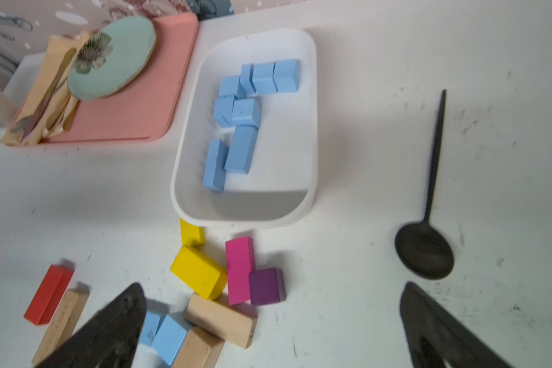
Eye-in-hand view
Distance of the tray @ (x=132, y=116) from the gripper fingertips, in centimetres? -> 43.8 cm away.
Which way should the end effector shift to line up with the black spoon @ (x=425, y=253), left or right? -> From what I can see, right.
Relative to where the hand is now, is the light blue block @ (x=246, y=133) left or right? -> Left for the light blue block @ (x=246, y=133).
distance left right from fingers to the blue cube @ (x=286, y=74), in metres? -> Close to 0.016 m to the right.
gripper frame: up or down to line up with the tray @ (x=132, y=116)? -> In the gripper's frame, the vertical direction toward the tray @ (x=132, y=116) is down.
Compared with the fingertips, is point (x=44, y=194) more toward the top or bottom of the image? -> Point (x=44, y=194) is closer to the top edge than the fingertips.
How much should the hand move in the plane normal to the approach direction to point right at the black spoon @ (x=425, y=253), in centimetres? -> It's 14.0 cm to the right and 9.8 cm down in the gripper's frame.
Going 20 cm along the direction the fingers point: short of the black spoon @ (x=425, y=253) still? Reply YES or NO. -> NO
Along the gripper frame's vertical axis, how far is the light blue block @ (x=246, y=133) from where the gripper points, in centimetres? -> The gripper should go 4.7 cm down.
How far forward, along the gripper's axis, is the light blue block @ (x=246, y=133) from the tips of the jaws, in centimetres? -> Close to 25.7 cm.
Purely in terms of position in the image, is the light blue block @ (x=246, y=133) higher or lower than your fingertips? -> In the image, the light blue block @ (x=246, y=133) appears higher than the fingertips.
